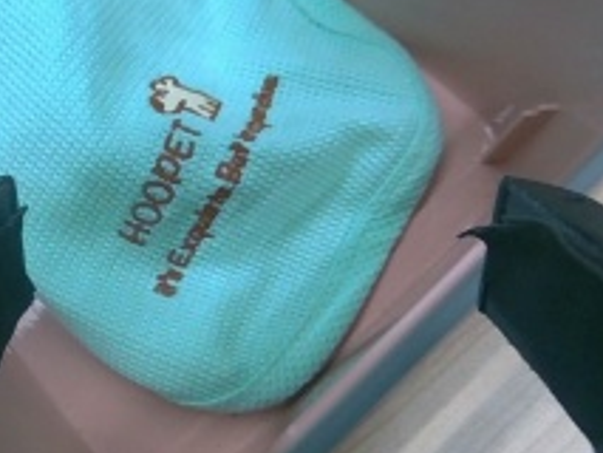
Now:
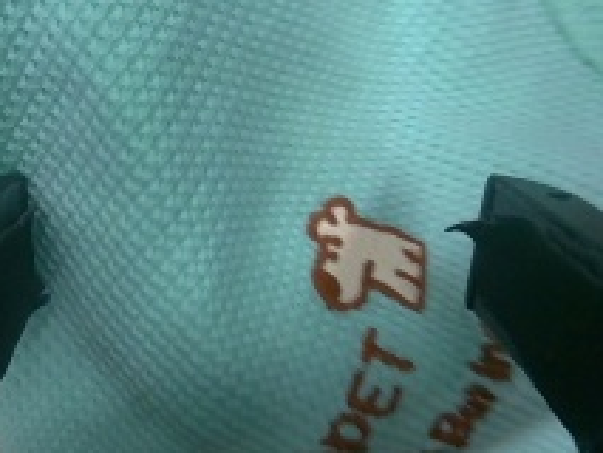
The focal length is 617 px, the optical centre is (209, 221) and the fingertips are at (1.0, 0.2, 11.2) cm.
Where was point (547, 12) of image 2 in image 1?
[291, 1]
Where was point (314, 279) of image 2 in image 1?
[150, 100]
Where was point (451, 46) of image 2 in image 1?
[237, 17]
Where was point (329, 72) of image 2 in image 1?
[171, 28]
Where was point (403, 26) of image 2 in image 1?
[210, 9]
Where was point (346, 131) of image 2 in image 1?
[176, 50]
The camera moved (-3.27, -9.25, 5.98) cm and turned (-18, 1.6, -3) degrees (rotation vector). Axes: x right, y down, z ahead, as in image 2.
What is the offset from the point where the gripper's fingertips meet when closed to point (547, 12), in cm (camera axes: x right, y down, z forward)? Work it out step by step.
Match in image 1: (291, 1)
Lens distortion: small
Without the rotation = (291, 1) rotated by (18, -1.6, 3) degrees = (306, -247)
Parallax in y = -247 - 12 = -259 px
Pixels from centre = -247 - 221 = -468 px
Depth = (focal length × move down - pixels from centre × move ahead) / parallax = (617 × (-9.25) - (-468) × 5.98) / (-259) = (-5707.25 - (-2798.64)) / (-259) = -2908.61 / (-259) = 11.2 cm
Right of the camera = (x - centre x) × depth / focal length = (547 - 209) × 11.2 / 617 = 6.1 cm
Down from the camera = (y - centre y) × depth / focal length = (12 - 221) × 11.2 / 617 = -3.8 cm
Offset = (right, down, depth) - fingertips = (6.1, -3.8, 11.2) - (1.0, 0.2, 11.2) = (5.1, -4.0, 0.0) cm
Is that point where the fingertips would close? no
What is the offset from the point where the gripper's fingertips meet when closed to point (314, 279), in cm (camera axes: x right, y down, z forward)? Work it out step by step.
Match in image 1: (150, 100)
Lens distortion: small
Without the rotation = (150, 100) rotated by (18, -1.6, 3) degrees = (137, -127)
Parallax in y = -127 - 279 = -406 px
Pixels from centre = -127 - 221 = -348 px
Depth = (focal length × move down - pixels from centre × move ahead) / parallax = (617 × (-9.25) - (-348) × 5.98) / (-406) = (-5707.25 - (-2081.04)) / (-406) = -3626.21 / (-406) = 8.9 cm
Right of the camera = (x - centre x) × depth / focal length = (314 - 209) × 8.9 / 617 = 1.5 cm
Down from the camera = (y - centre y) × depth / focal length = (279 - 221) × 8.9 / 617 = 0.8 cm
Offset = (right, down, depth) - fingertips = (1.5, 0.8, 8.9) - (1.0, 0.2, 11.2) = (0.5, 0.6, -2.3) cm
Is that point where the fingertips would close? yes
